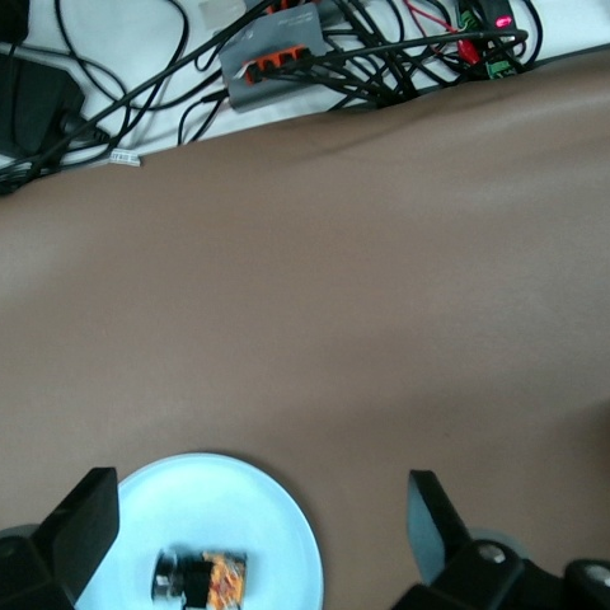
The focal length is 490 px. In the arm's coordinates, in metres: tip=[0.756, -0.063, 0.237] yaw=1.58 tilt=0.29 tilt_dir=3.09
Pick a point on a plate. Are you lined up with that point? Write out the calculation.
Plate: at (263, 501)
Spot straight below the gripper: (277, 447)
Offset right in the picture ≈ -0.011 m
Offset up in the picture ≈ -0.041 m
Picture right, in the arm's axes = (cos(yaw), sin(yaw)) = (cos(1.58), sin(1.58)) = (-0.009, 1.000)
Picture up, in the arm's axes = (-sin(yaw), cos(yaw)) = (-1.000, -0.009)
Move = offset right * picture right + offset up * picture up = -0.011 * (-0.009, 1.000) + (-0.041) * (-1.000, -0.009) = (0.041, -0.011) m
Goal = tip + move = (0.756, -0.063) + (0.041, -0.011) = (0.797, -0.074) m
Length of the move = sqrt(0.041^2 + (-0.011)^2) = 0.042 m
Lined up (within 0.02 m)? 0.042 >= 0.02, so no
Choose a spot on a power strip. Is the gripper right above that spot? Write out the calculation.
Power strip: at (277, 46)
Spot straight below the gripper: (277, 447)
Offset right in the picture ≈ 0.003 m
Offset up in the picture ≈ 0.347 m
Picture right, in the arm's axes = (cos(yaw), sin(yaw)) = (cos(1.58), sin(1.58)) = (-0.009, 1.000)
Picture up, in the arm's axes = (-sin(yaw), cos(yaw)) = (-1.000, -0.009)
Move = offset right * picture right + offset up * picture up = 0.003 * (-0.009, 1.000) + 0.347 * (-1.000, -0.009) = (-0.347, 0.000) m
Goal = tip + move = (0.756, -0.063) + (-0.347, 0.000) = (0.409, -0.063) m
Length of the move = sqrt((-0.347)^2 + 0.000^2) = 0.347 m
Lined up (within 0.02 m)? 0.347 >= 0.02, so no
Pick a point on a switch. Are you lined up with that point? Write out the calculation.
Switch: at (201, 580)
Spot straight below the gripper: (277, 447)
Offset right in the picture ≈ -0.057 m
Offset up in the picture ≈ -0.092 m
Picture right, in the arm's axes = (cos(yaw), sin(yaw)) = (cos(1.58), sin(1.58)) = (-0.009, 1.000)
Picture up, in the arm's axes = (-sin(yaw), cos(yaw)) = (-1.000, -0.009)
Move = offset right * picture right + offset up * picture up = -0.057 * (-0.009, 1.000) + (-0.092) * (-1.000, -0.009) = (0.093, -0.056) m
Goal = tip + move = (0.756, -0.063) + (0.093, -0.056) = (0.849, -0.119) m
Length of the move = sqrt(0.093^2 + (-0.056)^2) = 0.109 m
Lined up (within 0.02 m)? 0.109 >= 0.02, so no
